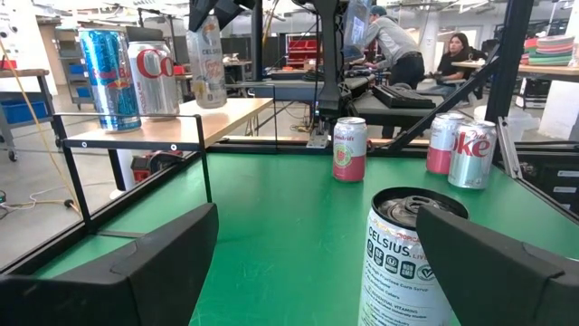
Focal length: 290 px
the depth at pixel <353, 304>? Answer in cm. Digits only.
30
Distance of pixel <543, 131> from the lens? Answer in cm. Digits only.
295
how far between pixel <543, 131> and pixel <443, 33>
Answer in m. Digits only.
1.70
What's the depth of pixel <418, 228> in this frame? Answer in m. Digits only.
0.11
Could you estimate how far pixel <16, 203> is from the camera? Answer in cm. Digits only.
260
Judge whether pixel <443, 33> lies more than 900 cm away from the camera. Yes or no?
No.
